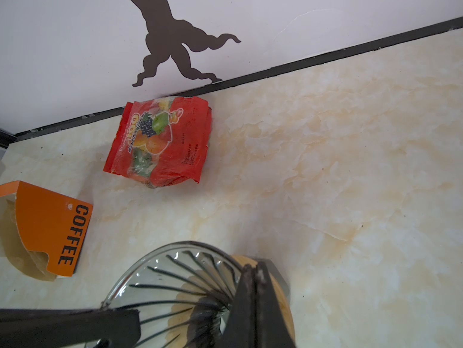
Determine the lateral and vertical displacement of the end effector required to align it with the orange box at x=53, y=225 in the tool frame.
Left: 30.2 cm, then down: 13.6 cm.
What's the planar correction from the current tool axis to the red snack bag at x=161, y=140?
Left: 14.6 cm, then down: 3.6 cm.
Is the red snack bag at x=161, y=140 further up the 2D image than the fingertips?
Yes.
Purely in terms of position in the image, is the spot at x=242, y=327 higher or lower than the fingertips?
Lower.
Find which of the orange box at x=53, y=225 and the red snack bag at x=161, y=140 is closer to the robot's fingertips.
The red snack bag.
